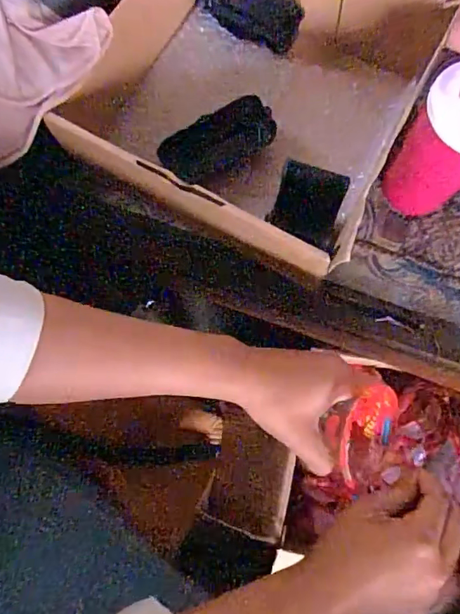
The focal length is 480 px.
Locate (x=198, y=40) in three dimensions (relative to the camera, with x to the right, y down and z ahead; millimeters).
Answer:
(-31, -278, 479)

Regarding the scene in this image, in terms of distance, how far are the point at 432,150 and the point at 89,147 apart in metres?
0.287

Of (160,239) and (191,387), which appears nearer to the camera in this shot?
(191,387)

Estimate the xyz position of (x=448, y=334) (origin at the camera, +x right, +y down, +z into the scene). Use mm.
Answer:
(217, 24, 467)

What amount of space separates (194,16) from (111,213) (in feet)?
0.768

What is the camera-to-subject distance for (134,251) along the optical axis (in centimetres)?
43.7

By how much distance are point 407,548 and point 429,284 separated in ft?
0.775

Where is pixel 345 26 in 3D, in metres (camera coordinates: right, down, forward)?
(0.115, -0.280, 0.454)

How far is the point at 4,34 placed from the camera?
36.8 centimetres

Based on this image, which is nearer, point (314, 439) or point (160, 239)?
point (314, 439)

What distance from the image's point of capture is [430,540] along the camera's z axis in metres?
0.304

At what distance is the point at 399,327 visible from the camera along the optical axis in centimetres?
47.3

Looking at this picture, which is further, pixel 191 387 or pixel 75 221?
pixel 75 221

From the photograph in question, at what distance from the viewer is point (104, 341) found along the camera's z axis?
30.9cm

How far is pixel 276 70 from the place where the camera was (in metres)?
0.485

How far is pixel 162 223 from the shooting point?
0.423 metres

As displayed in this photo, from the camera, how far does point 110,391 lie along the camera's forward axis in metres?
0.314

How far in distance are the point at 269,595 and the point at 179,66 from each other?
472 millimetres

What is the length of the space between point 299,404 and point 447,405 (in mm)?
373

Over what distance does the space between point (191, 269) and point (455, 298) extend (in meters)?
0.250

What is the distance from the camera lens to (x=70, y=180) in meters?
0.398
